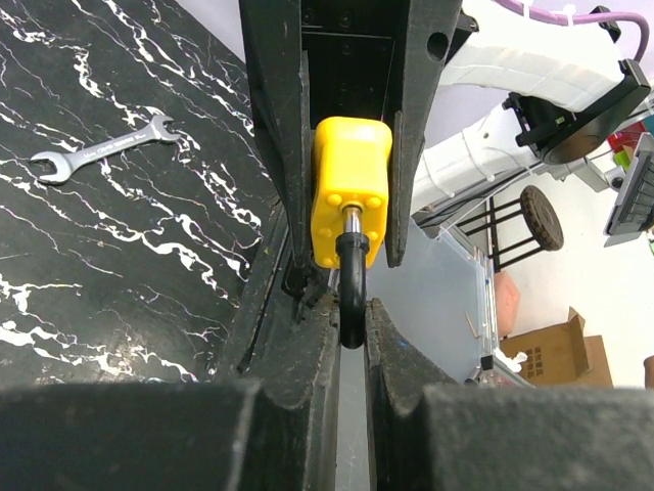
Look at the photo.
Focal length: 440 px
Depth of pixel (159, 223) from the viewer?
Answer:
Close to 509 mm.
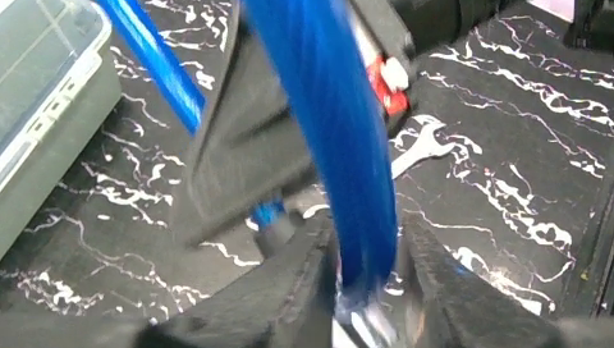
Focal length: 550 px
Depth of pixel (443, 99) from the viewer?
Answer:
Close to 584 mm.
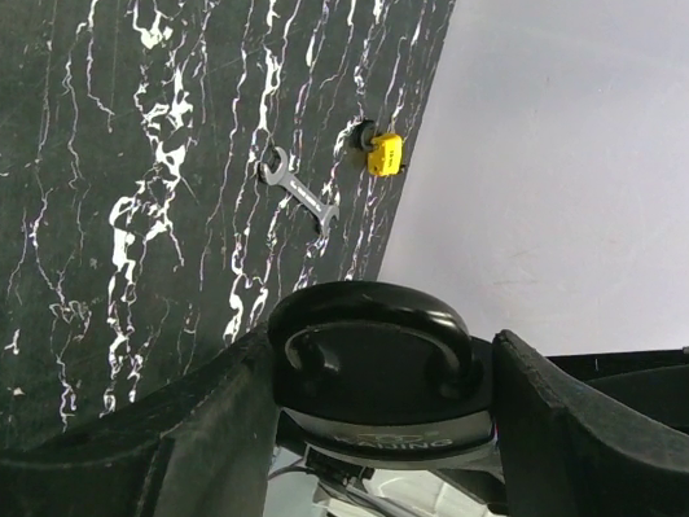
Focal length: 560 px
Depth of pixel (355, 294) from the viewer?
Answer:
Close to 124 mm.
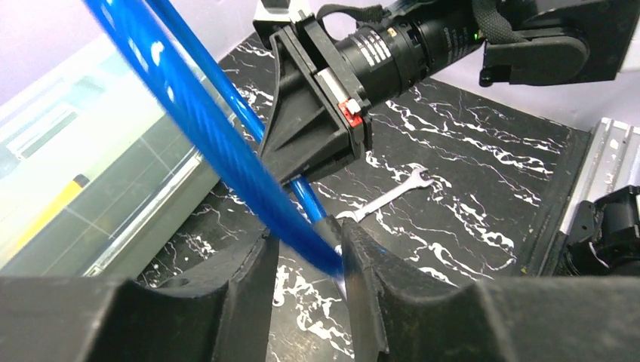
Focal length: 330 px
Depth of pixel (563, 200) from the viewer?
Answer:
Close to 512 mm.
